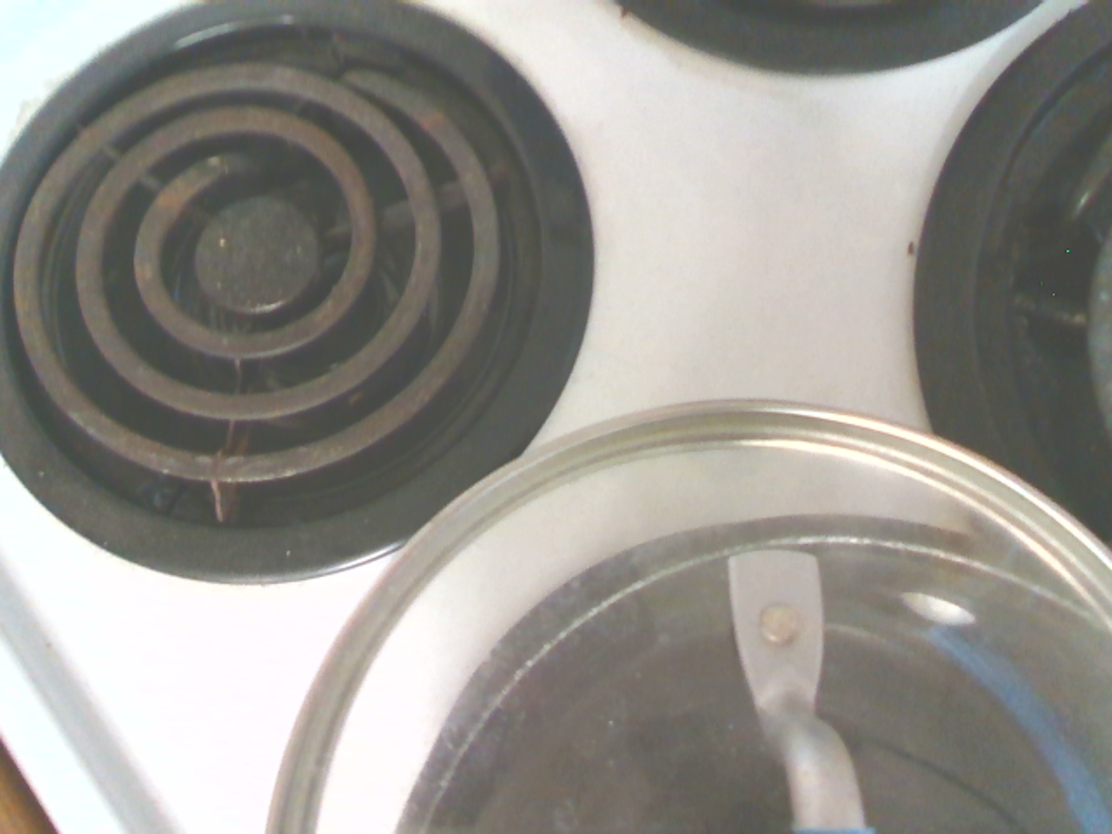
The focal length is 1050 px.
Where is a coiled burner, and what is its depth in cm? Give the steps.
Position in the image: (287, 277)
Edge pixels: (28, 190), (576, 345)
Size in the image = √((576 - 28)² + (345 - 190)²) = 569 px
True size ≈ 16.7 cm
Depth = focal length × true size / size in the image = 1050 × 16.7 / 569 = 30.8 cm
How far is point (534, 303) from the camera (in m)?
0.293
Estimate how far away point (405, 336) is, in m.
0.285
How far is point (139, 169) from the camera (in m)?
0.307
